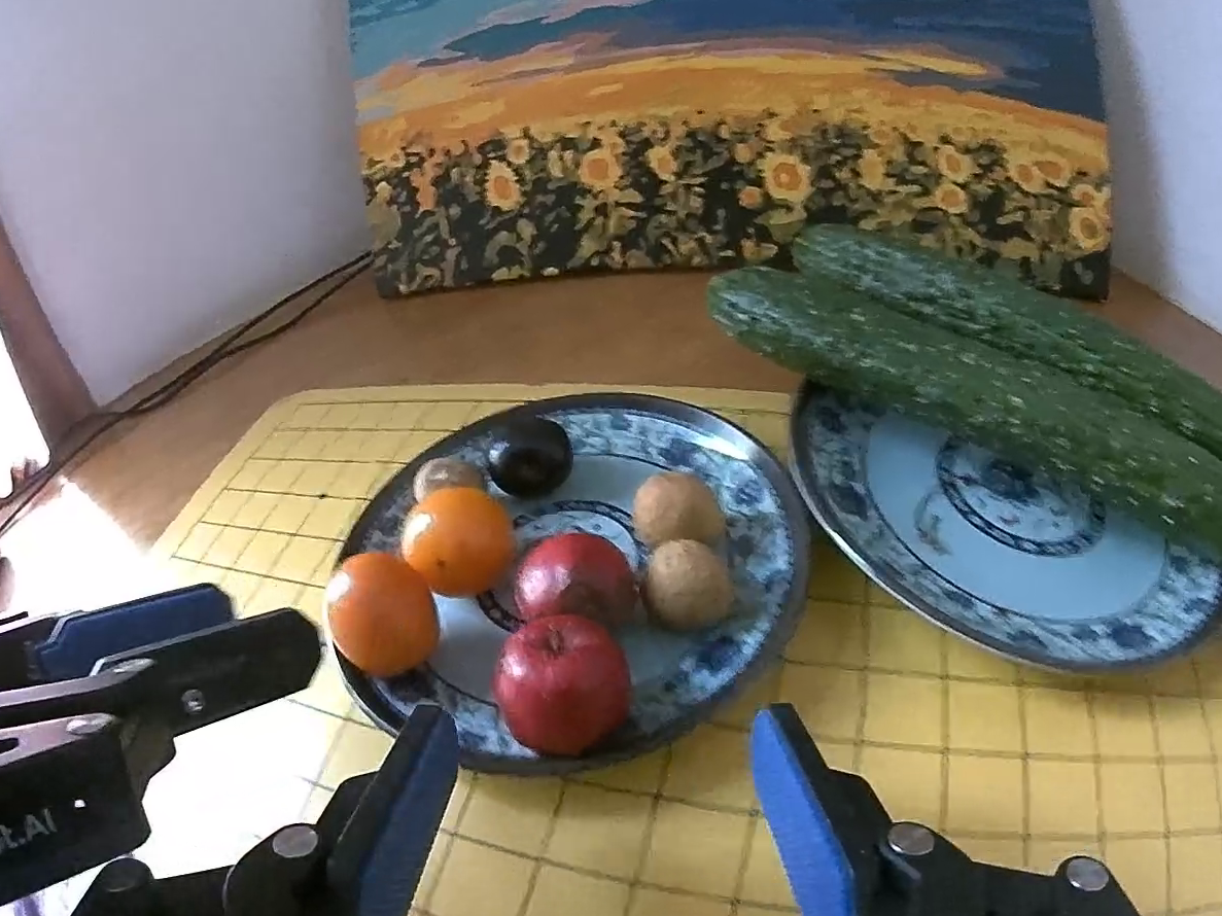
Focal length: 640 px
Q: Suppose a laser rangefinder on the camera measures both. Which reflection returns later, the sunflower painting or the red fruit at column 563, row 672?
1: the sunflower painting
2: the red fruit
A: 1
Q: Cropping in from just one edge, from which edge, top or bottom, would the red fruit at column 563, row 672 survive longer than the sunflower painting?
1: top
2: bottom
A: 1
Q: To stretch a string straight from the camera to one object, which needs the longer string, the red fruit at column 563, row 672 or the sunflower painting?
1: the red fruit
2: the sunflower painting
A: 2
